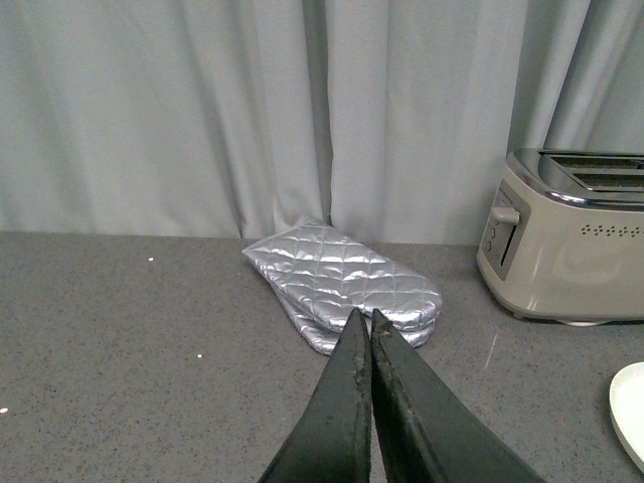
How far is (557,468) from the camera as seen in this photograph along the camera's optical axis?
356 millimetres

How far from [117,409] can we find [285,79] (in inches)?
16.99

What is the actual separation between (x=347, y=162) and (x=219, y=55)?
0.22 meters

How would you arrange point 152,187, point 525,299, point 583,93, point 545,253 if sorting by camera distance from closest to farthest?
point 545,253
point 525,299
point 583,93
point 152,187

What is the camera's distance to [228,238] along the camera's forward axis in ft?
2.22

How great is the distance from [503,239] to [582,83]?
0.25 m

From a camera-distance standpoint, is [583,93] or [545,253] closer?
[545,253]

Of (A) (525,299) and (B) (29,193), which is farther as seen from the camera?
(B) (29,193)

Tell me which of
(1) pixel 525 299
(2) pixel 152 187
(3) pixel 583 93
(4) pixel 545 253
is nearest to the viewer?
(4) pixel 545 253

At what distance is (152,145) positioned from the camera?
0.59 meters

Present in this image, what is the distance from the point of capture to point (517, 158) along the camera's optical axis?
1.675 ft

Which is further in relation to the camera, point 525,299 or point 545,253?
point 525,299

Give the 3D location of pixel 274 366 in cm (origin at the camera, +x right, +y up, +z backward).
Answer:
(-5.3, -13.3, -44.8)

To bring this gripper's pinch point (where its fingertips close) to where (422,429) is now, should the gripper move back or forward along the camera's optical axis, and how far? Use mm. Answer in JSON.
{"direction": "back", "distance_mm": 40}

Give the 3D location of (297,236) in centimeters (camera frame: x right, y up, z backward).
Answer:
(-3.7, 1.6, -60.8)

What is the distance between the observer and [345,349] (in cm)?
8.0

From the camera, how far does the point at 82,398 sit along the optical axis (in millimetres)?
401

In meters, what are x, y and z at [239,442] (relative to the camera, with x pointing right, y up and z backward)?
(-0.075, -0.180, -0.369)

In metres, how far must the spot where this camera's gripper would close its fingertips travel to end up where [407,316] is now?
0.38

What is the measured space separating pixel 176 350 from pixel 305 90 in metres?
0.37

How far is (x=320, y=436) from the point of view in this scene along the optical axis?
0.06 m

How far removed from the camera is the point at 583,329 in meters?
0.51

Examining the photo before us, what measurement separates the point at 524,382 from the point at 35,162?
29.00 inches

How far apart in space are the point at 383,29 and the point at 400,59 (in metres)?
0.05

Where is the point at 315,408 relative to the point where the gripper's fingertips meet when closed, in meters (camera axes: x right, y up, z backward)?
(-0.011, -0.008, 0.036)

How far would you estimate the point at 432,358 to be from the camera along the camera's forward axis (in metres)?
0.47

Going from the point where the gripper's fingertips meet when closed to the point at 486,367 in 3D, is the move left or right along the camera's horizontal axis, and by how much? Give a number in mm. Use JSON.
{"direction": "right", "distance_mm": 178}
